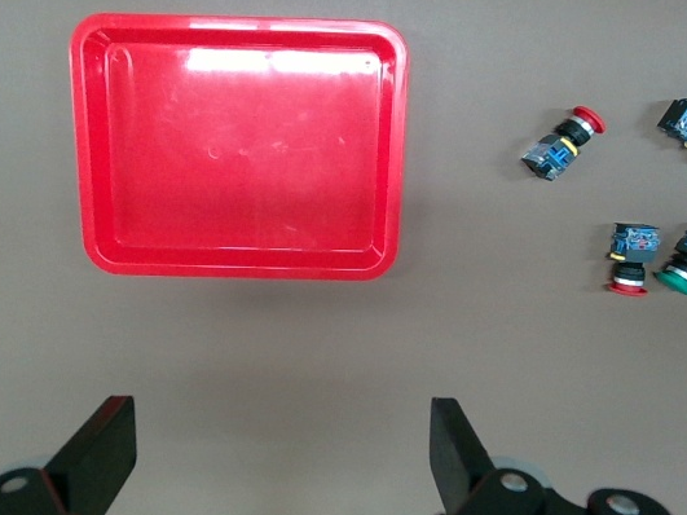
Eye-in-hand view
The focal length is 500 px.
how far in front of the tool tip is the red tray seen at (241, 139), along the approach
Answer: about 14.9 in
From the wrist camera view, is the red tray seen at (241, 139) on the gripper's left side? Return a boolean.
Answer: true
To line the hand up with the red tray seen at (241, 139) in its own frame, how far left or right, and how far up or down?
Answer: left 2.7 in and up 4.5 in
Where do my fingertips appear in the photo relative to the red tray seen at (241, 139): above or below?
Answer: below
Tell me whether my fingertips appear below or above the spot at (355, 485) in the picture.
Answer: above
